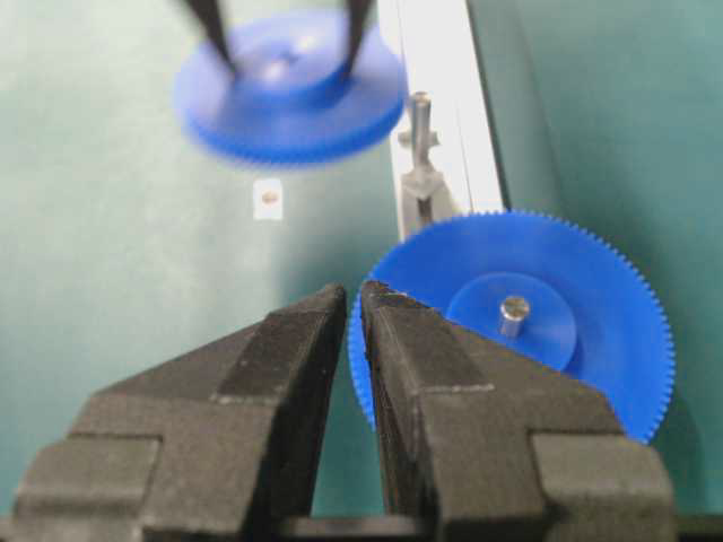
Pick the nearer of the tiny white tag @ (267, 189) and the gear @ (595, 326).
gear
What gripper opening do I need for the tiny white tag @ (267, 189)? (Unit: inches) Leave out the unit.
0.7
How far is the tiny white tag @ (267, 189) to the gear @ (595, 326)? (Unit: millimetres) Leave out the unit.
227
